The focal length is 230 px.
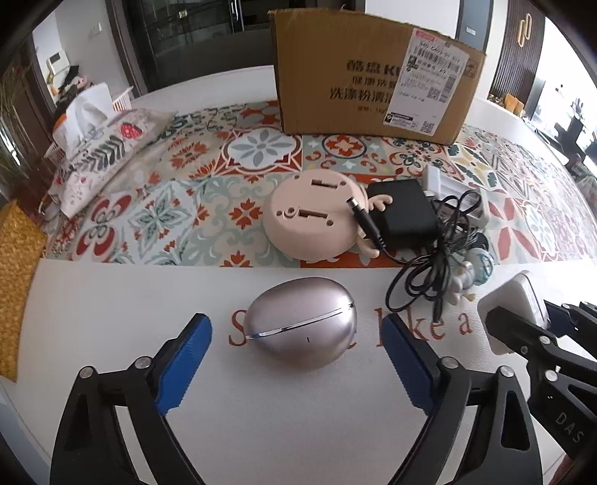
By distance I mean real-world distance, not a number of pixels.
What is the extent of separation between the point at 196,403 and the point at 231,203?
0.16 metres

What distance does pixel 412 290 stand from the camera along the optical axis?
12.6 centimetres

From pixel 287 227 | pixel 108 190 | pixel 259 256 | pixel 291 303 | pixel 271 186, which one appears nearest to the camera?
pixel 291 303

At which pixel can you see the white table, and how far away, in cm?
(112, 298), 15.2 cm

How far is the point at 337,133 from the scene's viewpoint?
23.9 centimetres

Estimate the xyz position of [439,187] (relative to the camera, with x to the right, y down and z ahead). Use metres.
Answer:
(0.133, -0.061, 0.176)

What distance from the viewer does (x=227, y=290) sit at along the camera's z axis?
154mm

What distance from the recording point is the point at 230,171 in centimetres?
21.7

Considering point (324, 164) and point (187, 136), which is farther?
point (187, 136)

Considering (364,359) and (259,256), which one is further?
(259,256)

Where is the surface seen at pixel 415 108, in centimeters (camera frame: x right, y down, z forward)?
(13.5, -16.5, 19.5)

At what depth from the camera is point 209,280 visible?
0.16 meters

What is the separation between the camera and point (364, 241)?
0.14 meters

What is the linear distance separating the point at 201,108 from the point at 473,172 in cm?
43.4

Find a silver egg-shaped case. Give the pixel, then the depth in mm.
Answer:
(303, 330), 112 mm

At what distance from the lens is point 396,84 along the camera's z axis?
0.566 ft

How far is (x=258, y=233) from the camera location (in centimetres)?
17.6

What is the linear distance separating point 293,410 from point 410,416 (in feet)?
0.25

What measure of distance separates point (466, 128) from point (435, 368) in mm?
425
